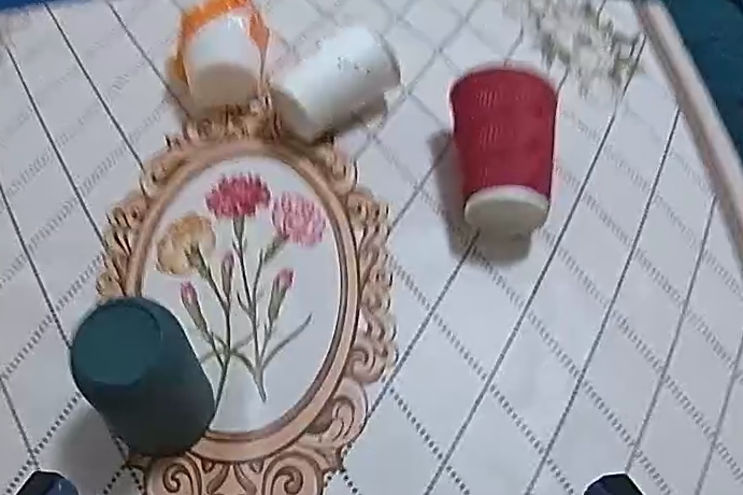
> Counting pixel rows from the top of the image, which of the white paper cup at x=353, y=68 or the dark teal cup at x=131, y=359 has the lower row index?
The white paper cup
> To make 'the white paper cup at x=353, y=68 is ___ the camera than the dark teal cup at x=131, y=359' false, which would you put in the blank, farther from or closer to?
Closer to
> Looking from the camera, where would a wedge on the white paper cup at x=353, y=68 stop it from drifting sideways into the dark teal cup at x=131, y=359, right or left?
Left
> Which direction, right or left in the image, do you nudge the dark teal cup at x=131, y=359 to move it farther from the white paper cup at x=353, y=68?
Left
